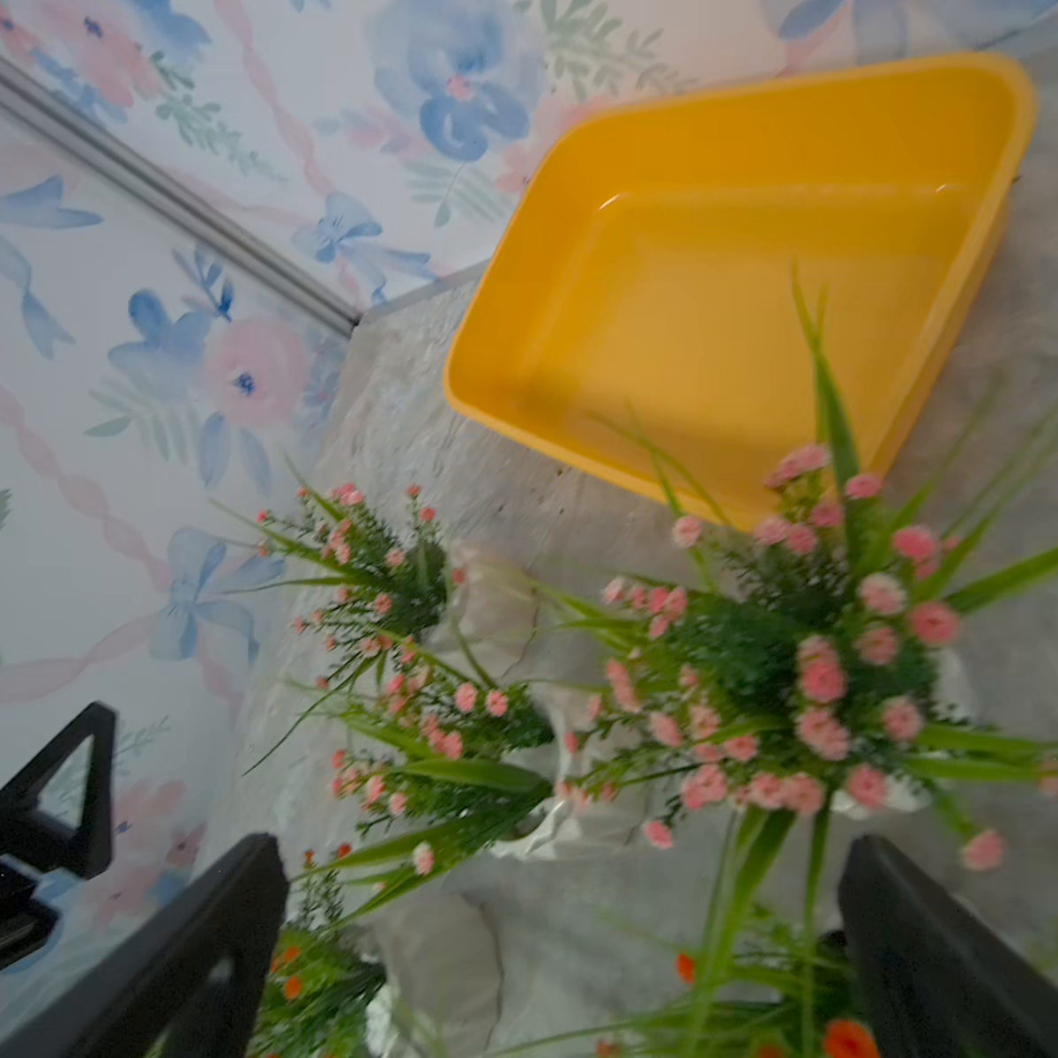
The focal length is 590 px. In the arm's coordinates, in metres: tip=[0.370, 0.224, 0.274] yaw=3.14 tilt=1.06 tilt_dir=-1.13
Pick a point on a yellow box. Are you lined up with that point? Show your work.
Yellow box: pixel (851, 174)
Going straight down, the gripper lands at: (904, 846)
Error right in the picture ≈ 0.050 m, after correcting for the viewing angle (in raw pixels, the point is left of the landing spot)
Error up in the picture ≈ 0.372 m
Picture right, in the arm's axes = (cos(yaw), sin(yaw)) = (cos(3.14), sin(3.14)) = (-1.000, 0.002)
Picture up, in the arm's axes = (-sin(yaw), cos(yaw)) = (-0.002, -1.000)
Move = error right × picture right + error up × picture up = 0.050 × (-1.000, 0.002) + 0.372 × (-0.002, -1.000) = (-0.051, -0.372) m
Target = tip + move = (0.370, 0.224) + (-0.051, -0.372) = (0.319, -0.148) m
Distance to move = √((-0.051)² + (-0.372)²) = 0.375 m
Lined up (within 0.02 m)? 0.375 ≥ 0.02, so no
